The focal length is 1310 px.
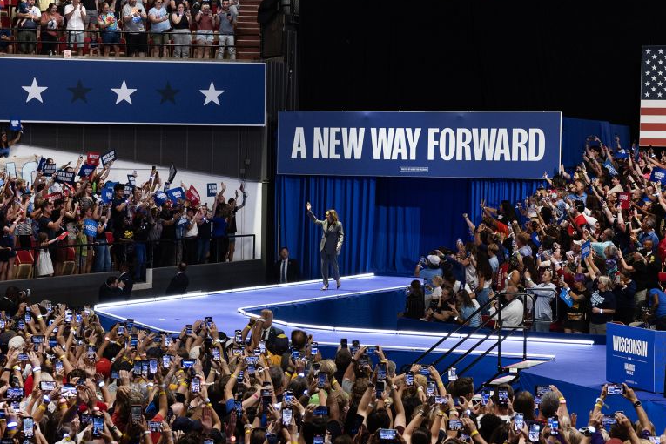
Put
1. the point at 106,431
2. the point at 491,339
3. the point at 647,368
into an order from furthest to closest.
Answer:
the point at 491,339 → the point at 647,368 → the point at 106,431

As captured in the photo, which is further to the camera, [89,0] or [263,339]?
[89,0]

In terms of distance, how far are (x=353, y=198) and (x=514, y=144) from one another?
12.2 feet

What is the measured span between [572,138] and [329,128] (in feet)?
16.3

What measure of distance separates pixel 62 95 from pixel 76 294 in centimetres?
539

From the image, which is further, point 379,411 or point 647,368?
point 647,368

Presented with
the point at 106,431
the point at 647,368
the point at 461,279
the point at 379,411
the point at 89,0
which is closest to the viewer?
the point at 106,431

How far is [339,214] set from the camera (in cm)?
2697

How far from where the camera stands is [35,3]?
1016 inches

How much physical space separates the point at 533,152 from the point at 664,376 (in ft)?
36.5

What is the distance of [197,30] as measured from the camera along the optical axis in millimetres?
26978

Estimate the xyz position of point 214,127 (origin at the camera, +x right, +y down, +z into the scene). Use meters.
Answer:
(-2.48, -1.98, 27.52)

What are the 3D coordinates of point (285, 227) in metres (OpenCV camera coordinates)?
(-1.00, 0.12, 27.34)

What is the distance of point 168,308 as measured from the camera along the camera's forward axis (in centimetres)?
2159

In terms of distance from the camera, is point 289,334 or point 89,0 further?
point 89,0

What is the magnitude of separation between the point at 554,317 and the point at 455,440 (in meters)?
11.8

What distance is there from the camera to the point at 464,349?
708 inches

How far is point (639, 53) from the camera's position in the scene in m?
26.8

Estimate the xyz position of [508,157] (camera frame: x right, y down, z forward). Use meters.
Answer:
(3.37, -1.24, 25.12)

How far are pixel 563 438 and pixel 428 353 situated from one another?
9.03 m

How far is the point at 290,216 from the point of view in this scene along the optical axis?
2728 cm

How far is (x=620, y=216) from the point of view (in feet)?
65.9

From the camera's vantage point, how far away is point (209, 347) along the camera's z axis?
1298cm
